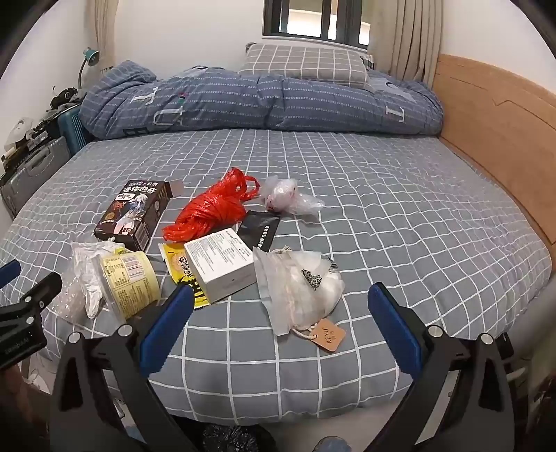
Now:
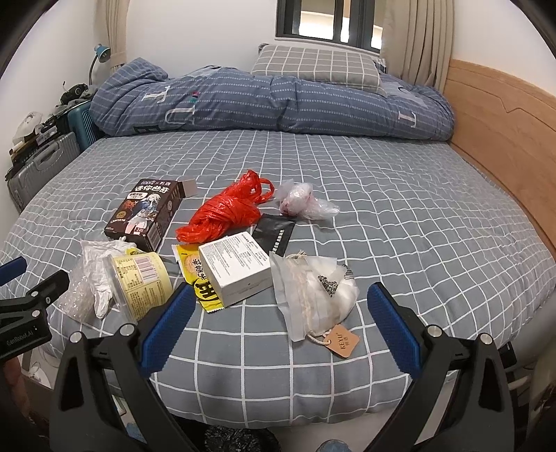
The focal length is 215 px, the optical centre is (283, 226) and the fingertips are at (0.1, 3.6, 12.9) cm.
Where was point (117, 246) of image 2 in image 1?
[106, 247]
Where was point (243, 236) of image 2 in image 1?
[227, 232]
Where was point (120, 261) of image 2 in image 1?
[108, 260]
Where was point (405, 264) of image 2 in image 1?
[393, 256]
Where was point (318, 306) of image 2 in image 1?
[302, 300]
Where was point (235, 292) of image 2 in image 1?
[220, 288]
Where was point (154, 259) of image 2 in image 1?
[141, 257]
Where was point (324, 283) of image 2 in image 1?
[307, 277]
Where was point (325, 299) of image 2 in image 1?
[309, 293]
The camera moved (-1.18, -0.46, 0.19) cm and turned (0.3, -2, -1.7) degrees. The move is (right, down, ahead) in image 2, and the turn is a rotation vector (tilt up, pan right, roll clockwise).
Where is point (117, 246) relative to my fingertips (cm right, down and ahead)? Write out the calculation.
Same point in image 1: (106, 247)
Lens distortion: too large to triangulate
Depth by eye ≈ 24.0 cm
Right of the camera ≈ -24.0 cm
Down from the camera ≈ 2.9 cm
From the fingertips = (right, down, depth) - fingertips = (-24.0, 2.9, 24.0) - (0.1, 3.6, 12.9) = (-24.1, -0.7, 11.1) cm
Between the fingers? no
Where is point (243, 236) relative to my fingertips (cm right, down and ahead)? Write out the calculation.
Same point in image 1: (227, 232)
Lens distortion: small
Corrected for the turn = (227, 232) rotated by (-0.3, 2, 1.7) degrees = (235, 232)
Disparity in x = 235 - 243 = -8 px, too small to triangulate
Depth by eye ≈ 27.2 cm
Right of the camera = (x - centre x) × depth / focal length = (243 - 283) × 27.2 / 215 = -5.1 cm
Down from the camera = (y - centre y) × depth / focal length = (236 - 226) × 27.2 / 215 = 1.3 cm
From the fingertips = (right, down, depth) - fingertips = (-5.1, 1.3, 27.2) - (0.1, 3.6, 12.9) = (-5.2, -2.3, 14.3) cm
Between the fingers? no
